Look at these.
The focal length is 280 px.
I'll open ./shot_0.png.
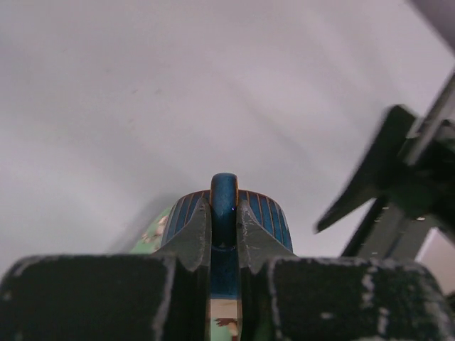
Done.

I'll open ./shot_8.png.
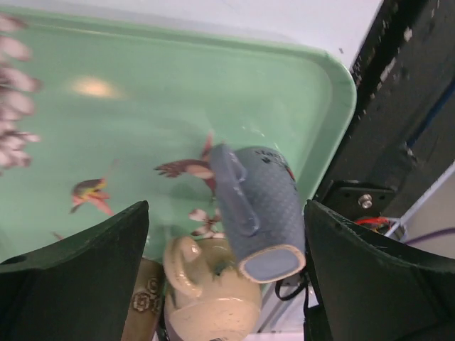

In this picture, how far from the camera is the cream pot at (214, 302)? approximately 0.252m
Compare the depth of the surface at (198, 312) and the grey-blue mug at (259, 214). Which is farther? the surface at (198, 312)
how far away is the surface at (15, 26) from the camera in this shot approximately 0.156m
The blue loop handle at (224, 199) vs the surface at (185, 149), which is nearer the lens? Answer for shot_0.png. the blue loop handle at (224, 199)
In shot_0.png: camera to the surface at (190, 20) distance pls approximately 0.463m
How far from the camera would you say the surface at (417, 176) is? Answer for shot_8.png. approximately 0.271m
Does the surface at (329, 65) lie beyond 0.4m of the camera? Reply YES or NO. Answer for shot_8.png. NO
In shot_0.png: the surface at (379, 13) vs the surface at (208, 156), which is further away the surface at (379, 13)
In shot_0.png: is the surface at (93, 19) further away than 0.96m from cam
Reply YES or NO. NO
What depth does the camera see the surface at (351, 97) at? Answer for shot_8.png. approximately 0.189m
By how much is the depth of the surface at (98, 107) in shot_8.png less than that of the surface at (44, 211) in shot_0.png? 0.185m
